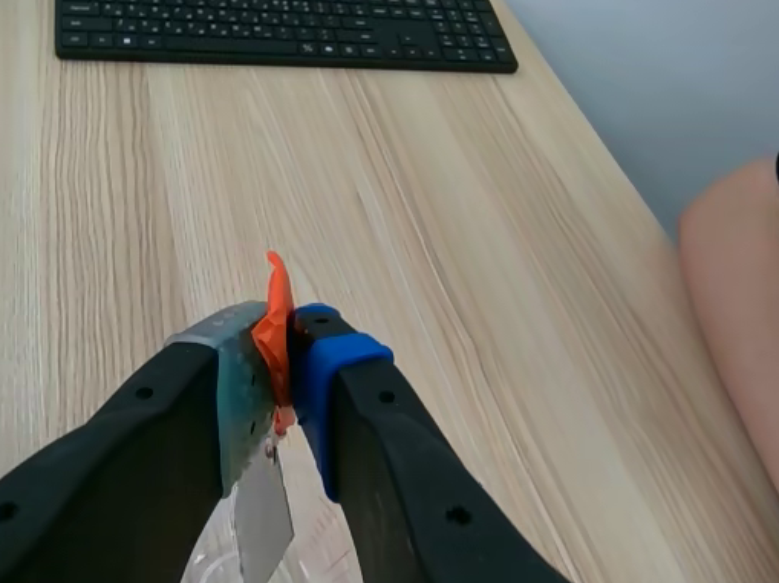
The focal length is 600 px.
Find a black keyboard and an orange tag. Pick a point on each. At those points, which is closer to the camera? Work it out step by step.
Black keyboard: at (120, 13), depth ≈ 49.4 cm
Orange tag: at (268, 334), depth ≈ 11.8 cm
Comparison: 11.8 < 49.4
Closer: orange tag
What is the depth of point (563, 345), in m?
0.41
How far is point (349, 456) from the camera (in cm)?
9.5
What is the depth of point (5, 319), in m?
0.34
